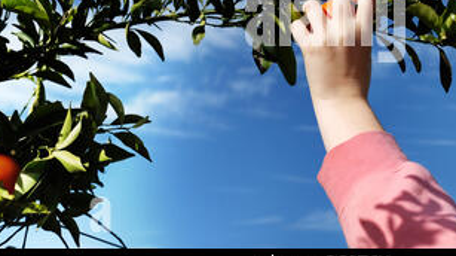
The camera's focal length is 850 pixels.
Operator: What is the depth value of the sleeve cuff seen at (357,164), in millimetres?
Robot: 688 millimetres from the camera.
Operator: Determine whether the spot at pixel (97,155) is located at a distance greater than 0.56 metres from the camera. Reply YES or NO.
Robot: YES.
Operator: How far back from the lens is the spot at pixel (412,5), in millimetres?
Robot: Somewhere near 1008 millimetres.
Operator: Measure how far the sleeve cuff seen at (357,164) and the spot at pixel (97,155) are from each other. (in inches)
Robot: approx 14.4 inches
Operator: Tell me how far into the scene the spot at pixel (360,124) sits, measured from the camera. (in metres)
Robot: The depth is 0.717 metres.
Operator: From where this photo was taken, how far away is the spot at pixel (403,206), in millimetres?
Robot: 649 millimetres.
